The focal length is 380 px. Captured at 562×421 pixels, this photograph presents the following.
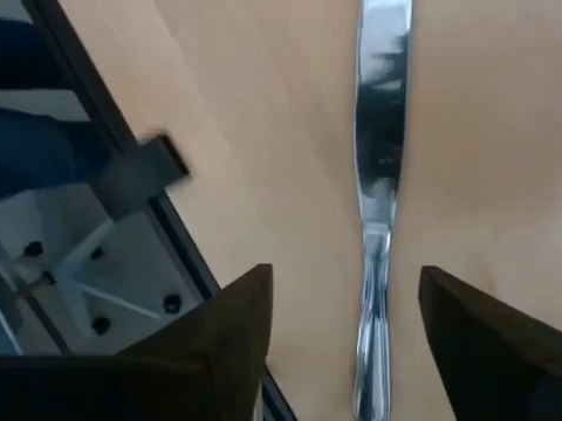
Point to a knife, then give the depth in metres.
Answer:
(381, 176), 0.145 metres

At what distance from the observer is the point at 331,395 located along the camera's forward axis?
197 mm

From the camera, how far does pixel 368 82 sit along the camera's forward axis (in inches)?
5.30

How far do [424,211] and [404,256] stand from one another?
0.02 m

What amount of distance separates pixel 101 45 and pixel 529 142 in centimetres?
18.1

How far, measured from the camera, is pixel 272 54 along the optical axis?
0.15 meters

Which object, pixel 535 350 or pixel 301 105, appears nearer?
pixel 535 350

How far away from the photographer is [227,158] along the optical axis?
0.559ft

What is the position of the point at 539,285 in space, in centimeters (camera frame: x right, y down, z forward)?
(10.1, 2.9, 13.8)

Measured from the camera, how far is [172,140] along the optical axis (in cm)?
17.8

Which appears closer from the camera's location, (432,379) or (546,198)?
(546,198)

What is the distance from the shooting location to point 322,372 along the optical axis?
0.634 feet

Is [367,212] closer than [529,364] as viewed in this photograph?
No

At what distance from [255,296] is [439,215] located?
0.09 m

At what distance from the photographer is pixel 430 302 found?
9.4cm

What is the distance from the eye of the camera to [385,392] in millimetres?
182

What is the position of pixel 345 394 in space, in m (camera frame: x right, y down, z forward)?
(0.034, 0.096, 0.193)

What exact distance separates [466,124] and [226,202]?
10.7 centimetres
